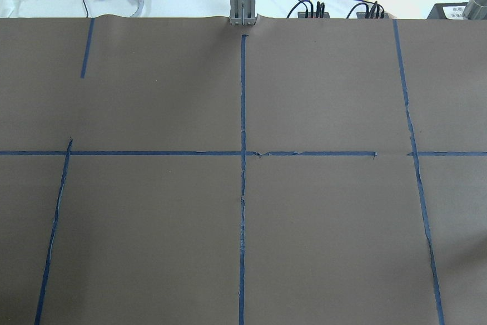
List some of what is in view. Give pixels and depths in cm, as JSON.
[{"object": "aluminium frame post", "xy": [242, 12], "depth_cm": 98.9}, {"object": "small metal cup", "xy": [472, 10], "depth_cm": 107.8}]
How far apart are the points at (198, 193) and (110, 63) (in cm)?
42.3
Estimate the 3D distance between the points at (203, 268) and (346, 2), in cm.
93.8
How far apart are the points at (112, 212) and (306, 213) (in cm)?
42.5
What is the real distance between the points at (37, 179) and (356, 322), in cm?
75.0
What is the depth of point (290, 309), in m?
0.777
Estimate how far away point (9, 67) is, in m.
0.981
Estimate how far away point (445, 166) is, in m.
0.892
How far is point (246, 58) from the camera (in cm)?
99.2
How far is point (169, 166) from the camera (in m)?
0.890
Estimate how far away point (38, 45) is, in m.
1.005
